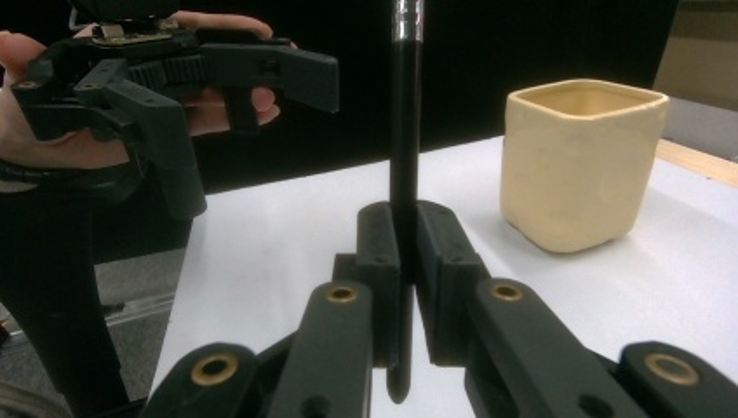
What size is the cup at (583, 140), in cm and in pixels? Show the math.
Real size ~ 13.4 cm
Edges: (576, 249), (588, 81)
Size in the image = sqrt((588 - 576)**2 + (249 - 81)**2) = 168 px
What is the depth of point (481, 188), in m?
0.390
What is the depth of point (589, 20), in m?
0.969
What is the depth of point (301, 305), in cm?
27.3
